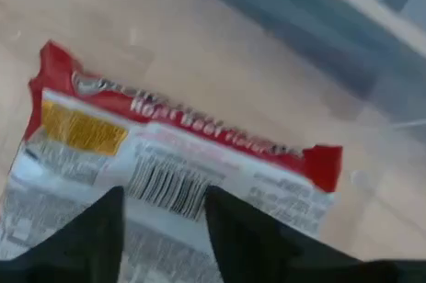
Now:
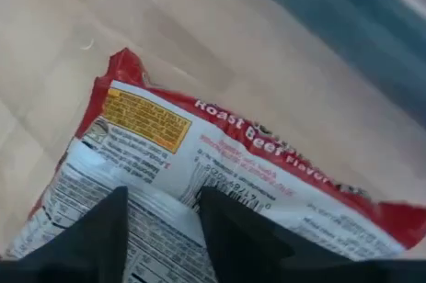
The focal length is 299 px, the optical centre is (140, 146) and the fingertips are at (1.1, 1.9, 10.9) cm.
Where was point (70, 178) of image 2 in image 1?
[17, 191]
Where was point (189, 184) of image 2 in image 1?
[133, 177]
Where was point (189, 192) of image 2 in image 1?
[133, 185]
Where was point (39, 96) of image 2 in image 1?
out of view
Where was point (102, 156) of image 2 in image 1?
[46, 167]
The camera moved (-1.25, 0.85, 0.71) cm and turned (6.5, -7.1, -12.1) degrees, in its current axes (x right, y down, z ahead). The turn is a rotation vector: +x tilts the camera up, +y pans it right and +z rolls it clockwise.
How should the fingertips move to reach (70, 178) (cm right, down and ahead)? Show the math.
In image 1: (17, 191)
Lens distortion: small
Corrected for the turn = (17, 191) rotated by (-6.5, 7.1, 12.1) degrees = (46, 201)
Parallax in x = 46 - 70 = -24 px
Pixels from centre = 46 - 140 = -94 px
Depth = (focal length * move right - pixels from centre * move ahead) / parallax = (299 * (-1.25) - (-94) * 0.71) / (-24) = (-373.75 - (-66.74)) / (-24) = -307.01 / (-24) = 12.8 cm
Right of the camera = (x - centre x) * depth / focal length = (70 - 140) * 12.8 / 299 = -3.0 cm
Down from the camera = (y - centre y) * depth / focal length = (178 - 146) * 12.8 / 299 = 1.4 cm
From the fingertips = (right, down, depth) - fingertips = (-3.0, 1.4, 12.8) - (1.1, 1.9, 10.9) = (-4.1, -0.5, 1.9) cm
Would the fingertips close on that exact spot? no
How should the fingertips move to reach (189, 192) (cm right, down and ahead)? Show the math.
In image 1: (133, 185)
Lens distortion: small
Corrected for the turn = (133, 185) rotated by (-6.5, 7.1, 12.1) degrees = (158, 222)
Parallax in x = 158 - 189 = -31 px
Pixels from centre = 158 - 140 = 18 px
Depth = (focal length * move right - pixels from centre * move ahead) / parallax = (299 * (-1.25) - 18 * 0.71) / (-31) = (-373.75 - 12.78) / (-31) = -386.53 / (-31) = 12.5 cm
Right of the camera = (x - centre x) * depth / focal length = (189 - 140) * 12.5 / 299 = 2.0 cm
Down from the camera = (y - centre y) * depth / focal length = (192 - 146) * 12.5 / 299 = 1.9 cm
From the fingertips = (right, down, depth) - fingertips = (2.0, 1.9, 12.5) - (1.1, 1.9, 10.9) = (0.9, 0.0, 1.6) cm
Would the fingertips close on that exact spot? maybe
